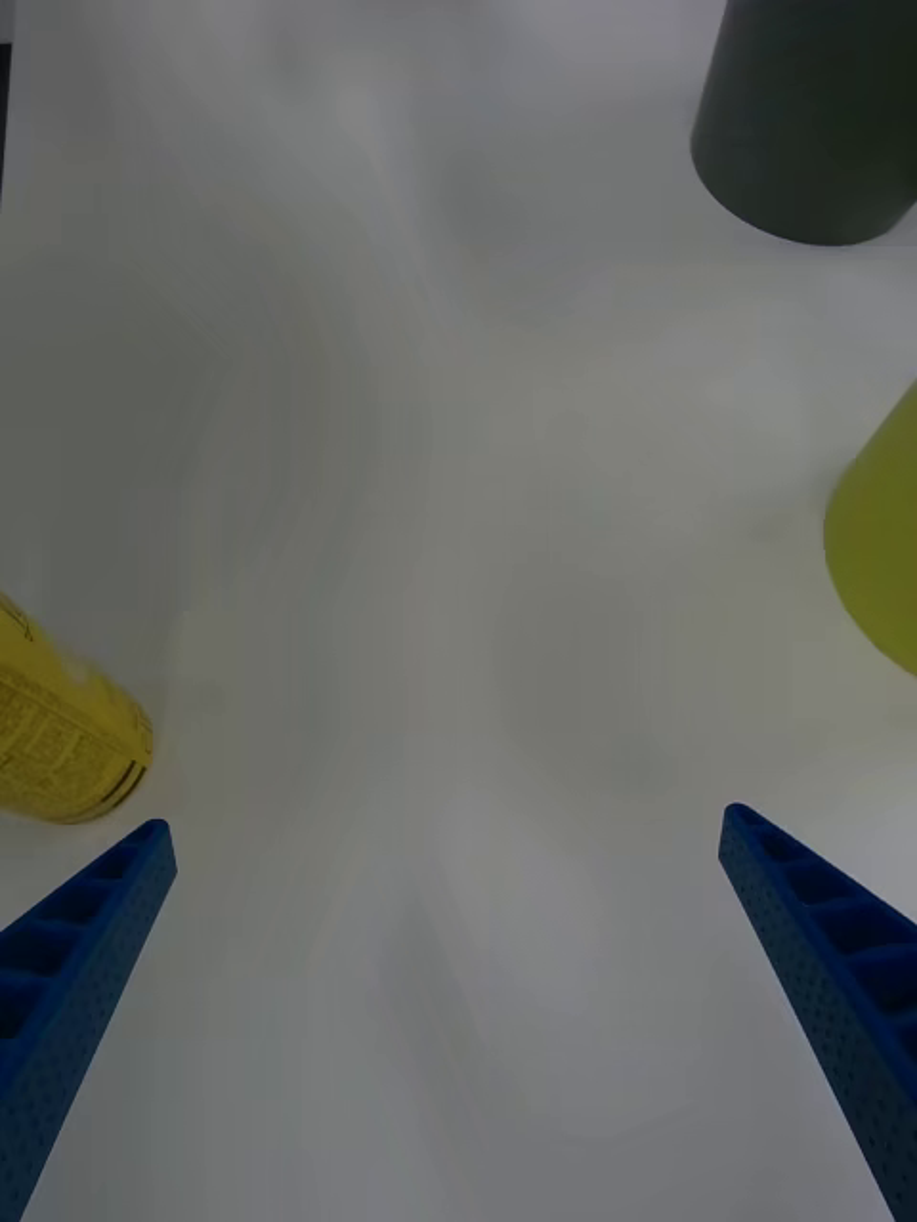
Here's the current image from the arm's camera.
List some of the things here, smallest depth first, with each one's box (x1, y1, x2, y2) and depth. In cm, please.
- yellow can: [0, 594, 153, 823]; 26.2 cm
- yellow can: [823, 384, 917, 674]; 35.6 cm
- dark gray cup: [692, 0, 917, 246]; 42.1 cm

